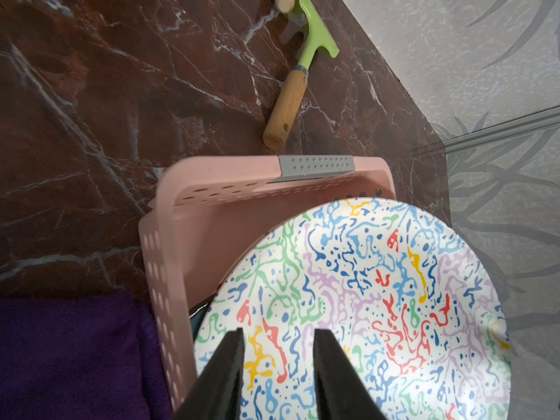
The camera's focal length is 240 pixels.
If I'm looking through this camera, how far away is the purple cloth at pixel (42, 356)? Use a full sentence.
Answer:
The distance from the camera to the purple cloth at pixel (42, 356) is 10.3 centimetres.
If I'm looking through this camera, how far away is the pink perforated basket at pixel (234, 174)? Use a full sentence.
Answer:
The distance from the camera to the pink perforated basket at pixel (234, 174) is 11.6 centimetres.
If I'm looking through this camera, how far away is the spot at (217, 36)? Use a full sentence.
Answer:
The distance from the camera to the spot at (217, 36) is 21.0 centimetres.
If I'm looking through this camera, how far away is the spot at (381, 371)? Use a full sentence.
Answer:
The distance from the camera to the spot at (381, 371) is 17.8 centimetres.
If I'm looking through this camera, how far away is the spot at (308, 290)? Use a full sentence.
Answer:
The distance from the camera to the spot at (308, 290) is 16.8 centimetres.
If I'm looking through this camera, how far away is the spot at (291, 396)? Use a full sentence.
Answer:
The distance from the camera to the spot at (291, 396) is 16.4 centimetres.
